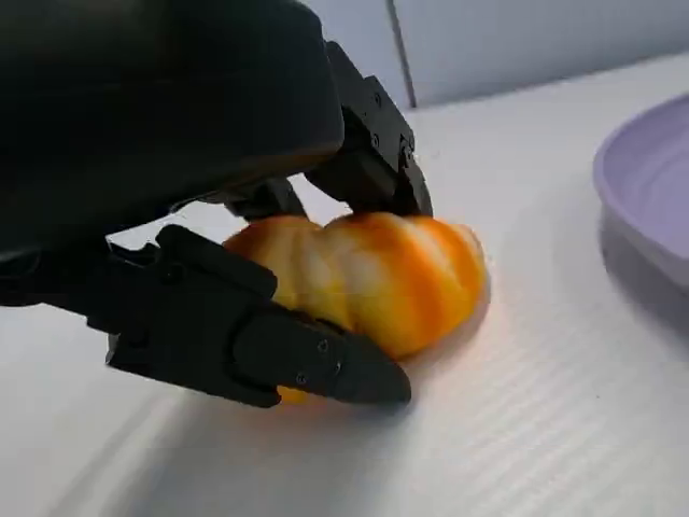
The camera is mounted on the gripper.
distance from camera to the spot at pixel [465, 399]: 13 cm
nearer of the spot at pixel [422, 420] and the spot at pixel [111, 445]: the spot at pixel [422, 420]
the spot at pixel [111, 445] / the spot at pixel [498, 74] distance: 43 cm
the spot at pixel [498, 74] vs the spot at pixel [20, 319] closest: the spot at pixel [20, 319]
